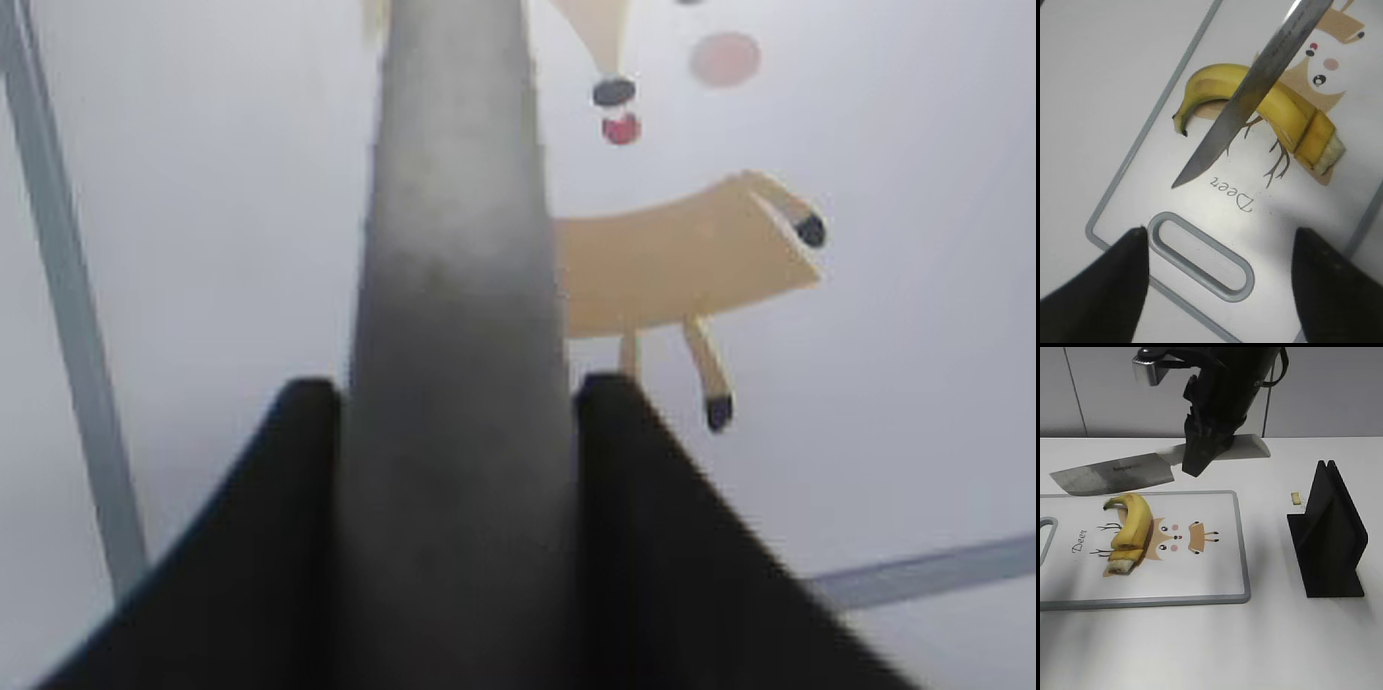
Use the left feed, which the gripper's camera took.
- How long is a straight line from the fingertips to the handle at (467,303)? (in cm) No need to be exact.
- 2cm
